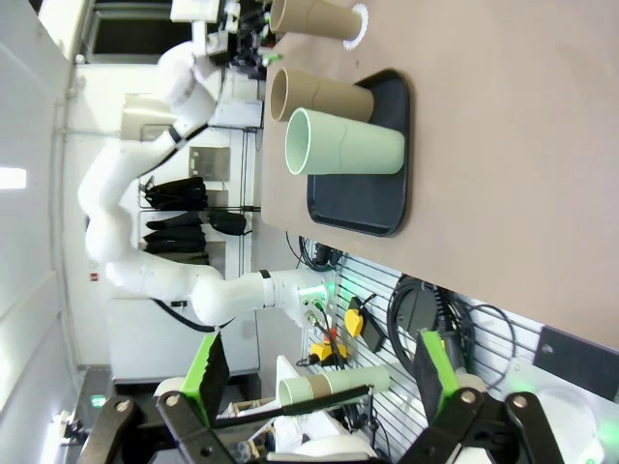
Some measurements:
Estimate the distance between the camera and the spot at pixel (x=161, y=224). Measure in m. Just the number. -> 3.74
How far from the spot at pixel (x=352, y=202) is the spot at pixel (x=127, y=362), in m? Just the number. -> 4.33
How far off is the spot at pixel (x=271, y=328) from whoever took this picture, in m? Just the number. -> 4.00
